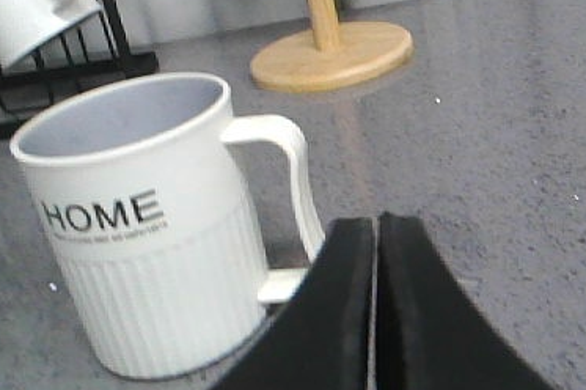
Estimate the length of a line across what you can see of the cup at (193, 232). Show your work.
Real size ≈ 12.0 cm
Opposite edges: (131, 80), (239, 343)
Size in pixels = √((239 − 131)² + (343 − 80)²) = 284 px
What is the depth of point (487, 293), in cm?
31.6
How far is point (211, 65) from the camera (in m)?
0.688
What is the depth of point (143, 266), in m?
0.281
